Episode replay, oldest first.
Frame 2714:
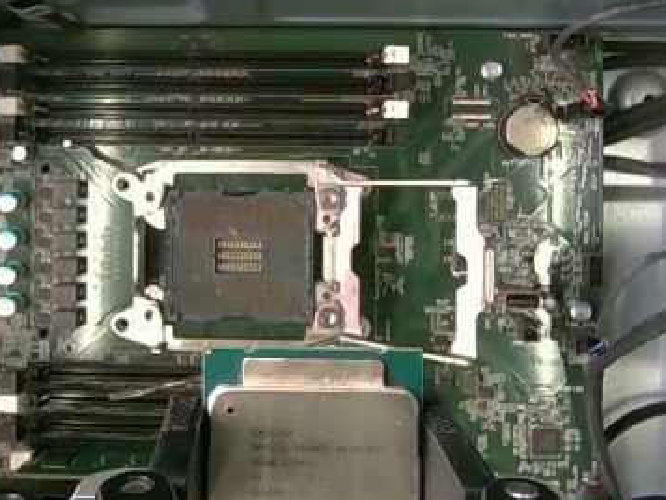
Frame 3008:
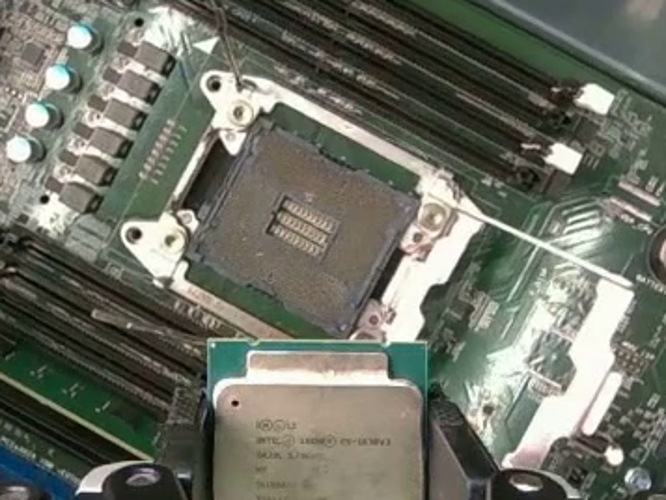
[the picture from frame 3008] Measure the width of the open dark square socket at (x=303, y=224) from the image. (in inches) 2.3
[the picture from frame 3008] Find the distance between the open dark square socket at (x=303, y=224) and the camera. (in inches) 9.5
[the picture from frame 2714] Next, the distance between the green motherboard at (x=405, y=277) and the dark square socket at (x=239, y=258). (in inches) 2.6
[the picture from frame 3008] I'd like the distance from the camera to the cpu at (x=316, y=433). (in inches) 5.9
